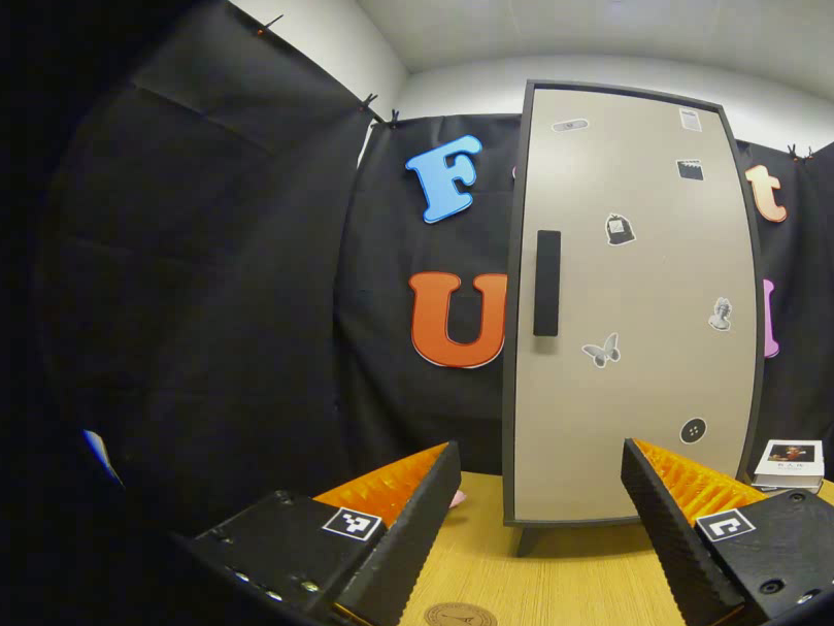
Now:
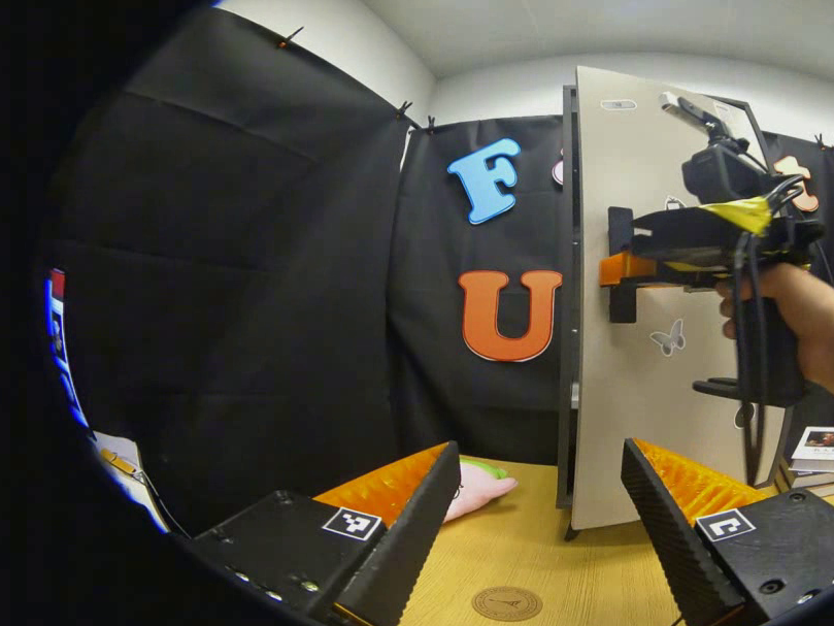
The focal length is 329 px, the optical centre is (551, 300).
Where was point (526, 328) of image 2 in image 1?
[477, 333]
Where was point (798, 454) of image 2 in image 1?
[761, 469]
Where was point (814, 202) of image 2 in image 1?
[782, 213]
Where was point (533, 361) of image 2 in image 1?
[482, 368]
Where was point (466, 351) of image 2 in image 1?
[415, 355]
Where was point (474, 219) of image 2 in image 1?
[429, 217]
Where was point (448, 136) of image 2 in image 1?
[411, 131]
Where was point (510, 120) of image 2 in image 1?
[476, 117]
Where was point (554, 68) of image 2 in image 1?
[528, 67]
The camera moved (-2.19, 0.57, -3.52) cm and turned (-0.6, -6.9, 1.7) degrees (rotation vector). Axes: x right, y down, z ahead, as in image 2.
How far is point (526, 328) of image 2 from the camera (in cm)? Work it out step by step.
In image 1: (477, 333)
Lens distortion: small
Without the rotation = (477, 333) rotated by (0.6, 6.9, -1.7) degrees = (519, 330)
Shift in x = 519 − 526 = -7 px, too small to triangulate
Estimated depth ≈ 90.8 cm
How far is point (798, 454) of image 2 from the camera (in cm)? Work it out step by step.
In image 1: (761, 469)
Lens distortion: too large to triangulate
Estimated depth ≈ 49.1 cm
